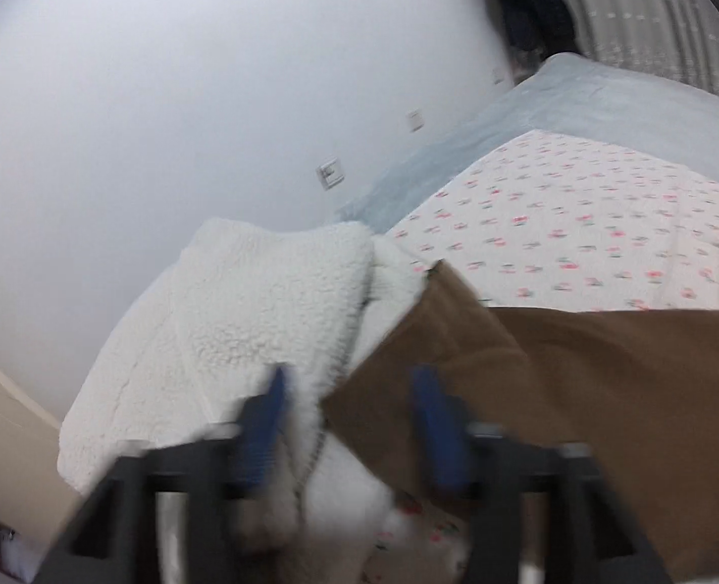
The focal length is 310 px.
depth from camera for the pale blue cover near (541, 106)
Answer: Close to 424 mm.
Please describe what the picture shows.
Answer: A gripper with dark and blue fingers is held over a bed on which a brown cloth item and a fluffy white textile are lying, beside a plain wall.
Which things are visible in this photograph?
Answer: A white fleecy textile, a brown cloth item, a white sheet with a pink and red pattern, a pale blue cover, a white wall with electrical fittings, a grey curtain and a gripper are visible.
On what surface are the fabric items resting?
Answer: A bed
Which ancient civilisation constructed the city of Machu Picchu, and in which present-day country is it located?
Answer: The Inca civilisation constructed Machu Picchu, which is located in present-day Peru.
